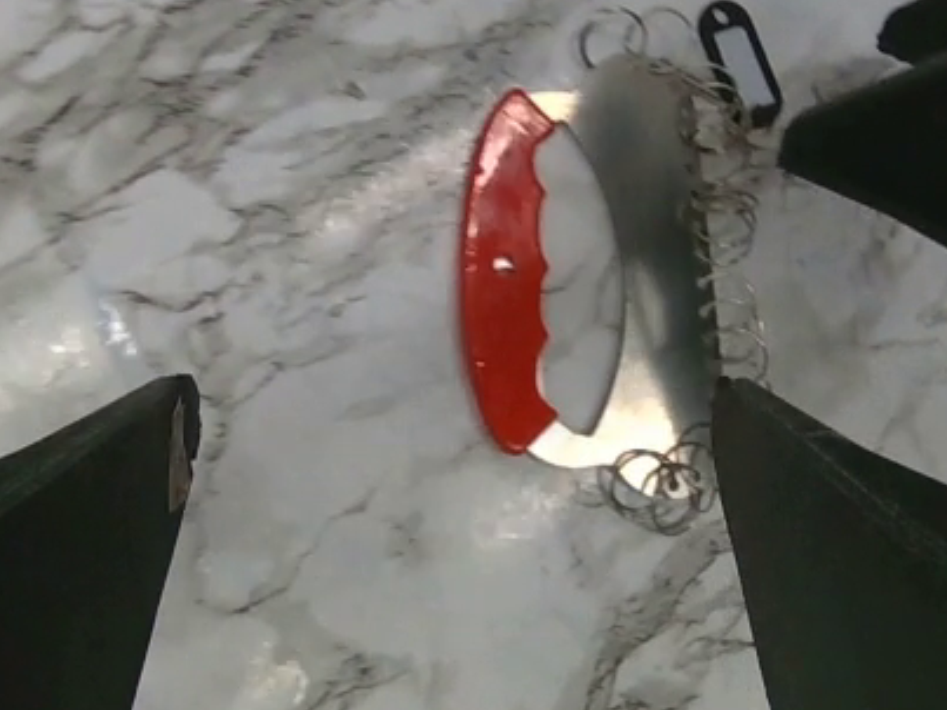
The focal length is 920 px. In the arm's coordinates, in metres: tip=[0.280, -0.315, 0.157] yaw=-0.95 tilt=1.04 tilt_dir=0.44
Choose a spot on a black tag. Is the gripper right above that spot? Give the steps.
Black tag: at (727, 29)
Going straight down, the gripper lands at: (336, 408)
Error right in the picture ≈ 0.137 m
Error up in the picture ≈ 0.135 m
Picture right, in the arm's axes = (cos(yaw), sin(yaw)) = (cos(-0.95), sin(-0.95)) = (0.582, -0.813)
Picture up, in the arm's axes = (-sin(yaw), cos(yaw)) = (0.813, 0.582)
Move = error right × picture right + error up × picture up = 0.137 × (0.582, -0.813) + 0.135 × (0.813, 0.582) = (0.189, -0.033) m
New position = tip + move = (0.280, -0.315) + (0.189, -0.033) = (0.469, -0.348) m
Distance to move = √(0.189² + (-0.033)²) = 0.192 m
Lined up (within 0.02 m)? 0.192 ≥ 0.02, so no
